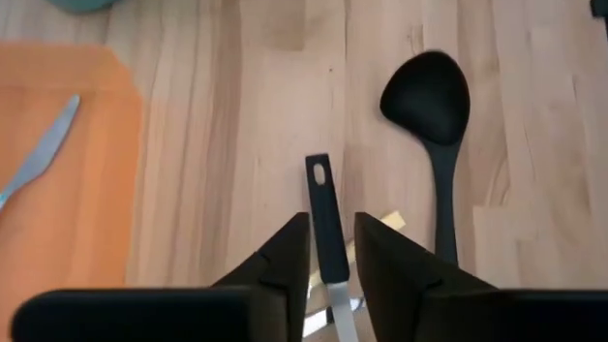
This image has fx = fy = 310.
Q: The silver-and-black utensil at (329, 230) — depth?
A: 28.3 centimeters
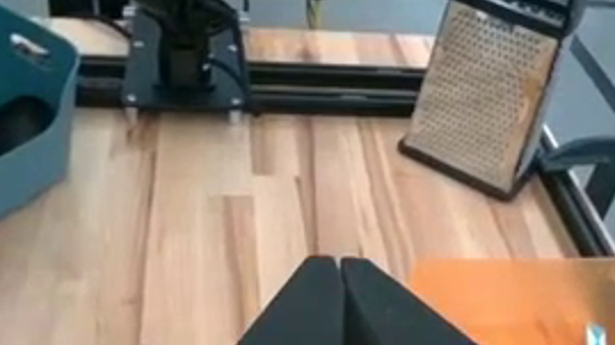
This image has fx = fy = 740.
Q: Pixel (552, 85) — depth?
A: 67.8 centimeters
